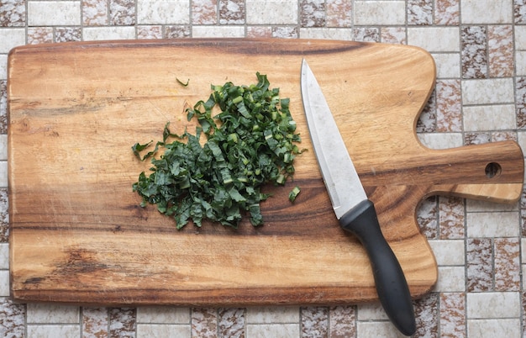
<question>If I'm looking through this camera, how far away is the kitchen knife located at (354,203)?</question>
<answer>The kitchen knife located at (354,203) sits about 59.4 cm away.</answer>
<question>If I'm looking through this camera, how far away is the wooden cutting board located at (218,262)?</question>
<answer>The wooden cutting board located at (218,262) sits about 60.7 cm away.</answer>
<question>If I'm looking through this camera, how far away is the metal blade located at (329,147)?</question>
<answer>The metal blade located at (329,147) sits about 59.7 cm away.</answer>
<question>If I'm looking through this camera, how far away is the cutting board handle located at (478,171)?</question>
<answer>The cutting board handle located at (478,171) sits about 60.9 cm away.</answer>
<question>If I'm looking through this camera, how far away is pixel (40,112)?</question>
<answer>Pixel (40,112) sits about 61.1 cm away.</answer>
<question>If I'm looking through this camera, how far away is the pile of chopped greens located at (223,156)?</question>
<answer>The pile of chopped greens located at (223,156) sits about 58.9 cm away.</answer>
